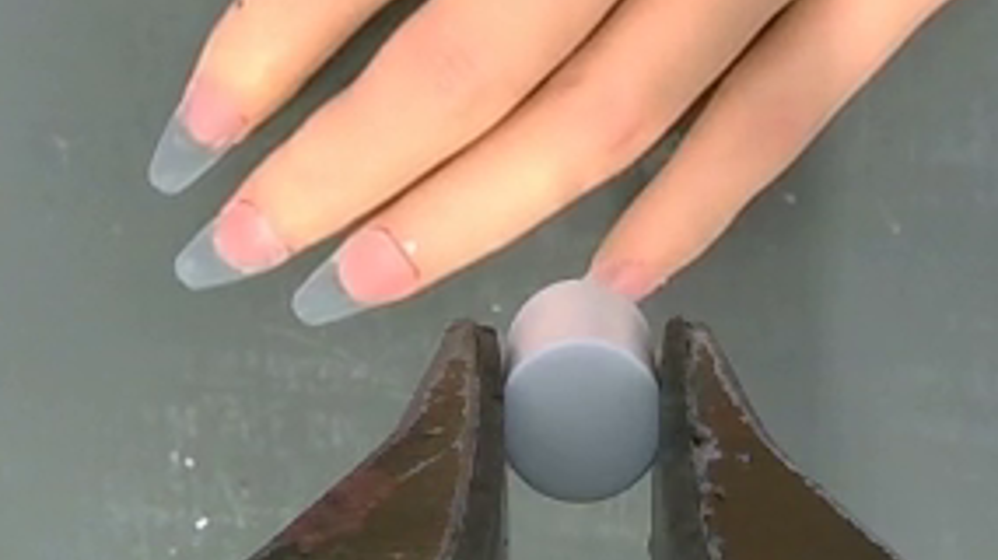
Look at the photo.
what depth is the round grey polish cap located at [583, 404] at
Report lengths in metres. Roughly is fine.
0.13 metres.
